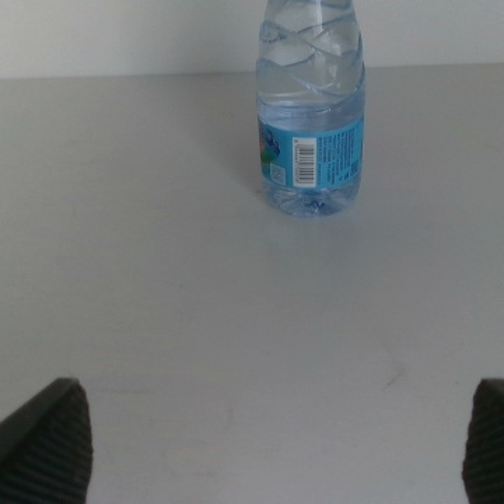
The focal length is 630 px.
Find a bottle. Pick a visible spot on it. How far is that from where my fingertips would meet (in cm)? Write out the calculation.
Where the fingertips would meet: at (276, 425), depth: about 11.9 cm
Bottle: at (312, 126), depth: about 37.2 cm
Ahead = object depth - fingertip depth = 37.2 - 11.9 = 25.3 cm
Right of the fingertips: about 3.7 cm
Down from the fingertips: about -10.7 cm
Straight-line distance = sqrt(ahead^2 + right^2 + down^2) = sqrt(25.3^2 + 3.7^2 + (-10.7)^2) = 27.7 cm
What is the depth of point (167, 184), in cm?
45.9
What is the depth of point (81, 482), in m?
0.11
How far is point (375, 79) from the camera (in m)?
0.60
